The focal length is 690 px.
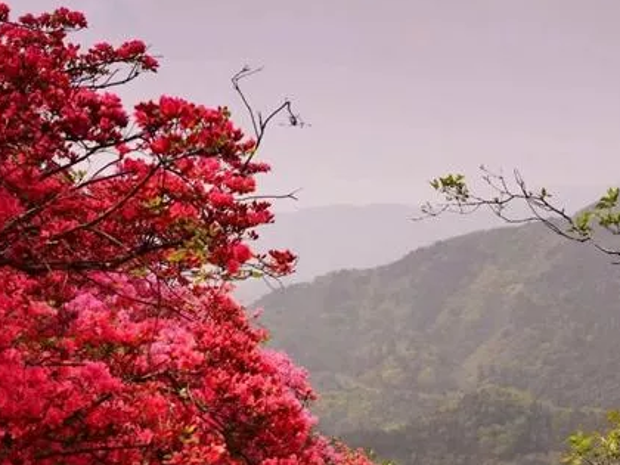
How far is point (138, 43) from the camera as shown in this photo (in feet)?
22.1

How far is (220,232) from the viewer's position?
6.25 meters

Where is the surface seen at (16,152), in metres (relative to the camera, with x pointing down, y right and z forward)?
(-0.67, -2.45, 5.57)

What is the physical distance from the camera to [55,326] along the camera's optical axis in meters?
10.0

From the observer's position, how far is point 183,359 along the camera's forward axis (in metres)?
7.70

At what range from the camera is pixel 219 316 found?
31.0ft

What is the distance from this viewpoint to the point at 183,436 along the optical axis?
7007 mm

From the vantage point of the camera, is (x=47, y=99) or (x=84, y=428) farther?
(x=84, y=428)

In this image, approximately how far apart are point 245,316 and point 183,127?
5607 millimetres

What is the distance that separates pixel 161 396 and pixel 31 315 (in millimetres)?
2350

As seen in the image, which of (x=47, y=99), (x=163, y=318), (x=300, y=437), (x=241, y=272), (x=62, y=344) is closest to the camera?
(x=47, y=99)

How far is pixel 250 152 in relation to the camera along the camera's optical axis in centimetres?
554

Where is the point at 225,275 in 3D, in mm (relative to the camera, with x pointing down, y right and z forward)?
(407, -810, 6499)

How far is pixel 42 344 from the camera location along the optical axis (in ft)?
25.2

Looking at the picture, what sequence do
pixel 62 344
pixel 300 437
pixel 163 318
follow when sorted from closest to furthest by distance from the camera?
pixel 62 344 → pixel 300 437 → pixel 163 318

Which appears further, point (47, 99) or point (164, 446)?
point (164, 446)

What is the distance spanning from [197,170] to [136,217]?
0.73m

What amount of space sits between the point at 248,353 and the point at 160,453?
1.67 meters

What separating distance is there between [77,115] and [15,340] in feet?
11.3

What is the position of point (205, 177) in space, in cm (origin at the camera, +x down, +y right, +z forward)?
(-51, -97, 631)

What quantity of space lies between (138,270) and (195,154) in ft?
4.65

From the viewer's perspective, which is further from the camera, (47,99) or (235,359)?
(235,359)

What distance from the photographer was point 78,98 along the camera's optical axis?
580 centimetres
